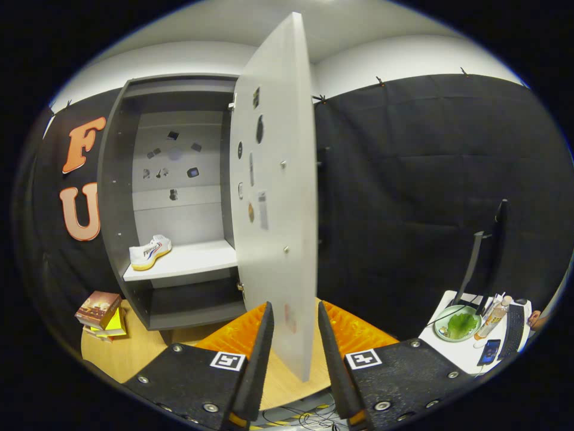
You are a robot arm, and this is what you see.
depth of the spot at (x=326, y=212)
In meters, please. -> 1.163
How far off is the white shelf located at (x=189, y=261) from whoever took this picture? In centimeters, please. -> 47.1
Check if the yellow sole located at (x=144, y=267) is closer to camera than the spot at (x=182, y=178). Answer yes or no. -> yes
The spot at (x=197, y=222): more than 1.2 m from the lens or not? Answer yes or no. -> no
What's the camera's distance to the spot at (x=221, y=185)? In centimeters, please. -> 67.0
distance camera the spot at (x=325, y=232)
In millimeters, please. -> 1174
